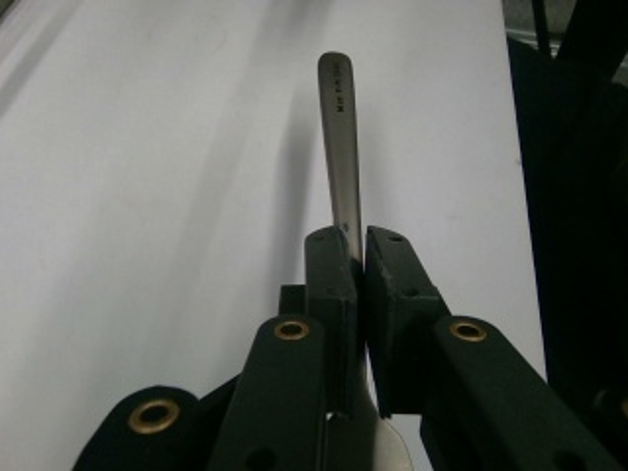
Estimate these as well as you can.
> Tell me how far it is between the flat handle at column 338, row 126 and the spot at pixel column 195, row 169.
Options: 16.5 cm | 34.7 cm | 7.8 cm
7.8 cm
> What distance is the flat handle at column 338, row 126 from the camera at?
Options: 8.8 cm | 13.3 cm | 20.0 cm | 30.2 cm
13.3 cm
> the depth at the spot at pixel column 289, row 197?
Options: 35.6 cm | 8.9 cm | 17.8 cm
17.8 cm
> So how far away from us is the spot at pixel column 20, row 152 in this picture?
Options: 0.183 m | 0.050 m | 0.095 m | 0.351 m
0.183 m
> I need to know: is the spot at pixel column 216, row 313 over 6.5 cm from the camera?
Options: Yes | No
Yes
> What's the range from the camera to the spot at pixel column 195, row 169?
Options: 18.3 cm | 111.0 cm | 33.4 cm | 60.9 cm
18.3 cm
